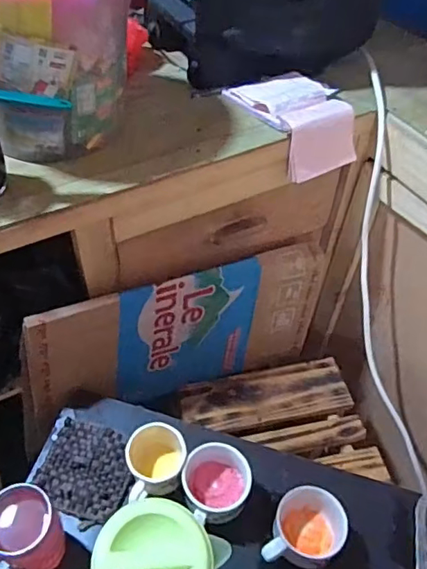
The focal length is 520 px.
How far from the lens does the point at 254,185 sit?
800mm

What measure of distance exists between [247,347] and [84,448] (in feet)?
1.19

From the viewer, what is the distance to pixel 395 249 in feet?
2.99

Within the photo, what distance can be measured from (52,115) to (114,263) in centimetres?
22.4

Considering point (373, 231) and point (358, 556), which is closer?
point (358, 556)

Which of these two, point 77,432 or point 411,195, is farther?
point 411,195

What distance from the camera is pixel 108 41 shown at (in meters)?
0.64

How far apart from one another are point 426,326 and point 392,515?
333 mm

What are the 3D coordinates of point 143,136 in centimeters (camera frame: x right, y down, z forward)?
(-10.4, -21.7, 75.3)

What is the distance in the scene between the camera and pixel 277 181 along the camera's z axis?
0.81 m

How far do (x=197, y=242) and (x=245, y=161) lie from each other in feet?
0.48

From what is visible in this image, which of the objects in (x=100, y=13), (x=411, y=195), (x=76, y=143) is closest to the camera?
(x=100, y=13)

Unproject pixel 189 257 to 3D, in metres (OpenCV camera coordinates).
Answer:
(-0.039, -0.043, 0.820)

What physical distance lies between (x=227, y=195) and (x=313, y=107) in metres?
0.18

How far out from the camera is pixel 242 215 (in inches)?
32.63

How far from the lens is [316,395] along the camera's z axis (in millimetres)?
948

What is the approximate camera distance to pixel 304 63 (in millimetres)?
814

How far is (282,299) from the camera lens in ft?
3.08

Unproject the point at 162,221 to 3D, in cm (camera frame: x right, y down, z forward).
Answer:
(-7.5, -9.2, 75.0)

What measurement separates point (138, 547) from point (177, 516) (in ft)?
0.15

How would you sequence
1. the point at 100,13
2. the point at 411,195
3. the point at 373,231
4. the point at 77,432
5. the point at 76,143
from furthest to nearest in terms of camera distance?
the point at 373,231
the point at 411,195
the point at 77,432
the point at 76,143
the point at 100,13

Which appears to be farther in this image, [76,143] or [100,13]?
[76,143]

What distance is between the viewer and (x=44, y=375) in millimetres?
740
